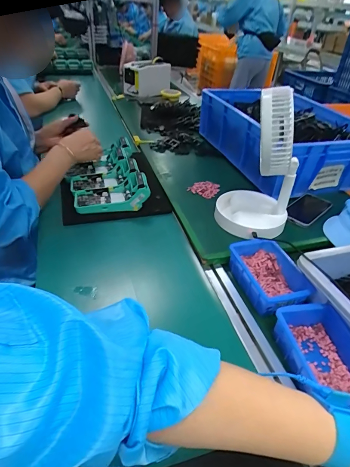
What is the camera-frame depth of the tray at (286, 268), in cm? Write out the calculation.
Opposite edges: (244, 240), (287, 305)
True size parallel to the image plane ≈ 14.4 cm
Apparent size = √((287 − 244)² + (305 − 240)²) = 78 px
Focal length ≈ 310 px
Depth = focal length × true size ÷ apparent size = 310 × 14.4 ÷ 78 = 57.2 cm
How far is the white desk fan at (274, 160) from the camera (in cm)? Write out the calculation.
Opposite edges: (278, 86), (245, 238)
True size parallel to the image plane ≈ 31.5 cm
Apparent size = √((278 − 245)² + (238 − 86)²) = 156 px
Depth = focal length × true size ÷ apparent size = 310 × 31.5 ÷ 156 = 62.6 cm
